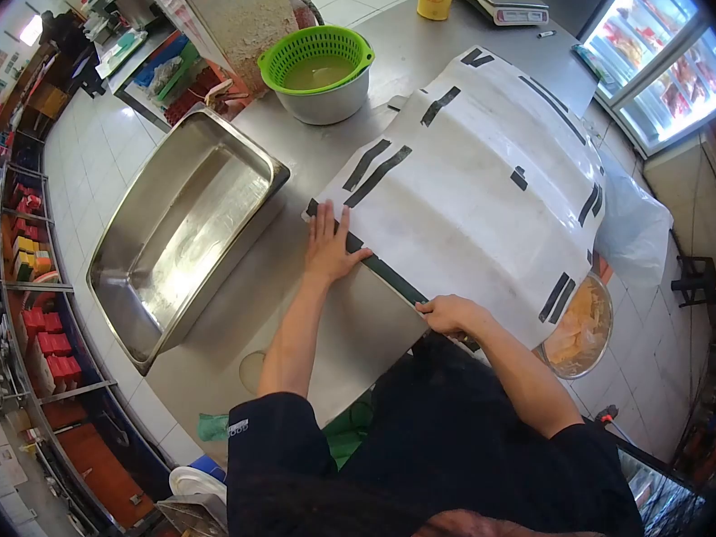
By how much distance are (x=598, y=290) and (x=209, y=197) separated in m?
1.266

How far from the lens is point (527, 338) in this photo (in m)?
0.516

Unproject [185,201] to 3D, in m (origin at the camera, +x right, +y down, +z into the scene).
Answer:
(-0.435, -0.168, 0.593)

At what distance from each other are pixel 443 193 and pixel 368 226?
0.171 meters

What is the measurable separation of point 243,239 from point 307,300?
0.701ft

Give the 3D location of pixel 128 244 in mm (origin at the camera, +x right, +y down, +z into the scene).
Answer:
(-604, -61, 551)

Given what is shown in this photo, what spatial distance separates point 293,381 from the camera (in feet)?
1.126

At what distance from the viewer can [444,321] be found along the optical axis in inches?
16.82

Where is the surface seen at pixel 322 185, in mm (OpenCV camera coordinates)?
(-76, -182, 590)

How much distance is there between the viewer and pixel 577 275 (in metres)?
0.500

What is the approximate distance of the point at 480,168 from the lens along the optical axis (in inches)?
20.69

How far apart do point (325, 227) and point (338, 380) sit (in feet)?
1.072

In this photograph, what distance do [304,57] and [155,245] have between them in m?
0.610

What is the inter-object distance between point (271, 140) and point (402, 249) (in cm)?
40.5

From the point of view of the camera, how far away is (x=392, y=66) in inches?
23.11

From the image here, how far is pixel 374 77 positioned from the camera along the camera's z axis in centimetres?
59.2

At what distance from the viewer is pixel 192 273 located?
583 millimetres

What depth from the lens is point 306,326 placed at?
410 mm
